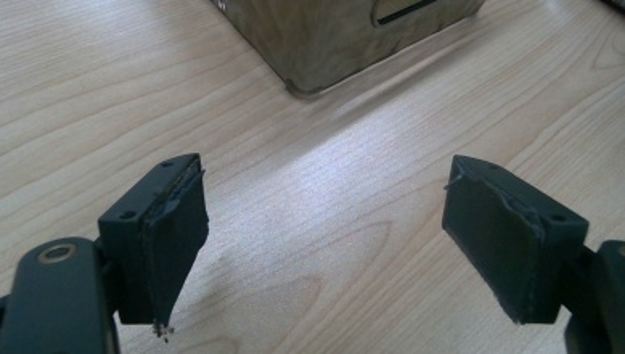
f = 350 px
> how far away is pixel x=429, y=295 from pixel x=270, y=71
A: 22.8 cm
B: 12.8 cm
B
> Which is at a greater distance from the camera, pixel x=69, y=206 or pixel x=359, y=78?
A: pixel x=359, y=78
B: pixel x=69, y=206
A
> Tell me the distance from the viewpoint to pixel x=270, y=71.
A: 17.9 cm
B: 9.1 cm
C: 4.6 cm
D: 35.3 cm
A
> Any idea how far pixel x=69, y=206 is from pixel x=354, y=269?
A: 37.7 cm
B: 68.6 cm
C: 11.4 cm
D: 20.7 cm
C
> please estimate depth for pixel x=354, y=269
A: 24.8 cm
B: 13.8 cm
B
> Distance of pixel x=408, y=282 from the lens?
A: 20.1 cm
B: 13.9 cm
B
